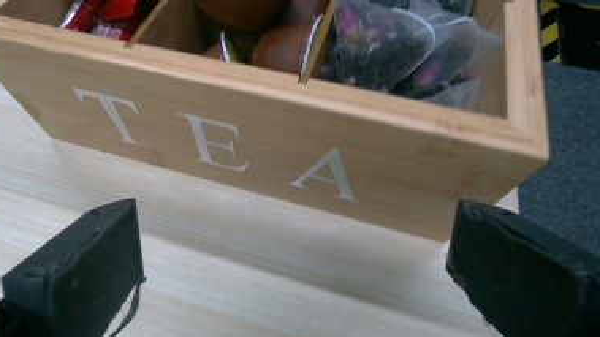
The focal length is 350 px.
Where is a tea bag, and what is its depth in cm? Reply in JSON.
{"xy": [383, 35], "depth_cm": 14.5}
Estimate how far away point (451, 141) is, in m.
0.111
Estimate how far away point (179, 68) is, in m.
0.126
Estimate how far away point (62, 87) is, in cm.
15.5
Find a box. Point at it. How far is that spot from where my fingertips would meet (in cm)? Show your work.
Where the fingertips would meet: at (291, 209), depth ≈ 11.2 cm
Box: at (372, 155), depth ≈ 12.9 cm
Ahead = object depth - fingertip depth = 12.9 - 11.2 = 1.7 cm
Right of the fingertips ≈ 3.2 cm
Down from the fingertips ≈ -1.9 cm
Total distance = √(ahead² + right² + down²) = √(1.7² + 3.2² + (-1.9)²) = 4.1 cm
